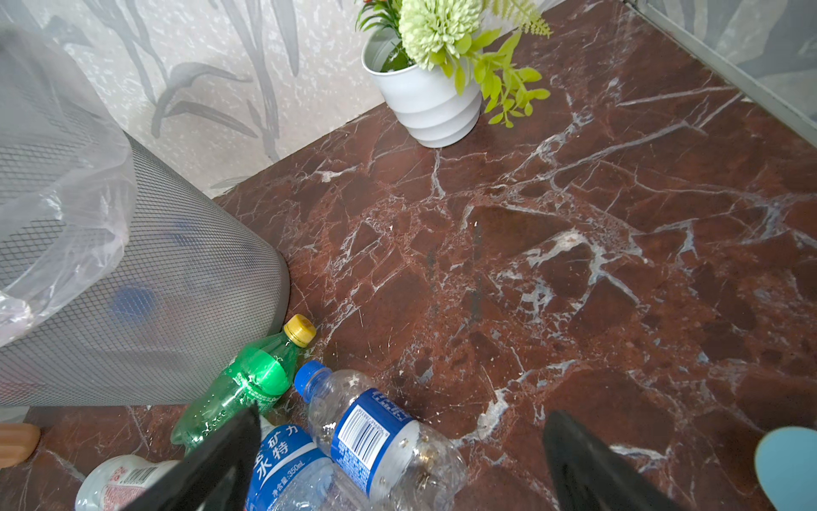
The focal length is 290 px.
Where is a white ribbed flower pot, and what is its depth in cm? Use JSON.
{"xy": [438, 114], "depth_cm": 31.9}
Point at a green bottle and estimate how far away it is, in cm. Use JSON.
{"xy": [256, 378], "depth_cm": 27.3}
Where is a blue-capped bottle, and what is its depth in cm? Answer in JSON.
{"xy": [404, 463], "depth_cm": 18.6}
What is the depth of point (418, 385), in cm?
25.9
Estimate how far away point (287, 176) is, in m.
0.50
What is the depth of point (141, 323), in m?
0.24
